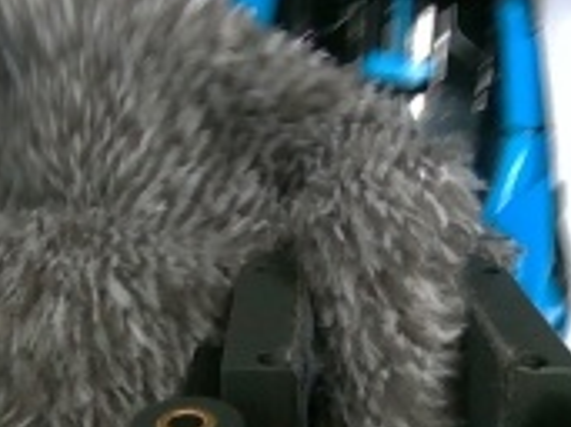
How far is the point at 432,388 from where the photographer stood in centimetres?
8.1

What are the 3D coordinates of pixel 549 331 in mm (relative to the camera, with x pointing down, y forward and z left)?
(13, 78, -29)

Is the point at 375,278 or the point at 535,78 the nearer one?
the point at 375,278

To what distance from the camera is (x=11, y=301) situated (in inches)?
3.87

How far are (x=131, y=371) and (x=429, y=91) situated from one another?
0.271 ft

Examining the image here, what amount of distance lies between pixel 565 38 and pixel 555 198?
0.215 ft

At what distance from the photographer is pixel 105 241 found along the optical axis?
0.348ft

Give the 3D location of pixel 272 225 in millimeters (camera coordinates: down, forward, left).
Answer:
(2, 104, 2)

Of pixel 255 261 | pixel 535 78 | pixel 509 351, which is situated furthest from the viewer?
pixel 535 78

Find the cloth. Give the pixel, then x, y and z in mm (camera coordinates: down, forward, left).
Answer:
(81, 261), at (7, 102, 29)

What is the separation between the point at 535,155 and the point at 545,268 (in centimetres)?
3.3

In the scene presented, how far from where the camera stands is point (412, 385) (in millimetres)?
81

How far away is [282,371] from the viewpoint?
0.073 metres

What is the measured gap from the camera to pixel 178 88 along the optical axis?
11.2 centimetres

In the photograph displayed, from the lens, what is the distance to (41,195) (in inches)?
4.47

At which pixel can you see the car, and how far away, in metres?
(505, 111), 0.139 metres

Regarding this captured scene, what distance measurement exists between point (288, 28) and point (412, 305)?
0.085 meters

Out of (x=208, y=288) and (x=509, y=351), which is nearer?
(x=509, y=351)

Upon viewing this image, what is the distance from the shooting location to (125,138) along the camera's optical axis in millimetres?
111
